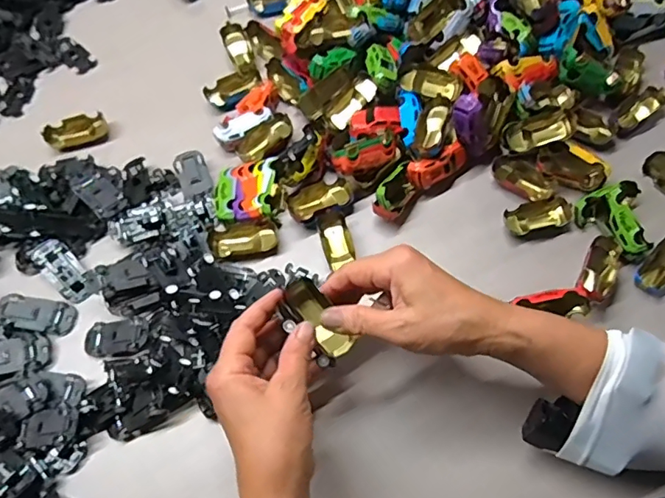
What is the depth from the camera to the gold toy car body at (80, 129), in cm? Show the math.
Opposite edges: (43, 140), (108, 124)
Real size across the view ≈ 7.2 cm
Size in the image = √((108 − 43)² + (140 − 124)²) = 67 px
Focal length ≈ 500 px
Depth = focal length × real size ÷ size in the image = 500 × 7.2 ÷ 67 = 53.7 cm
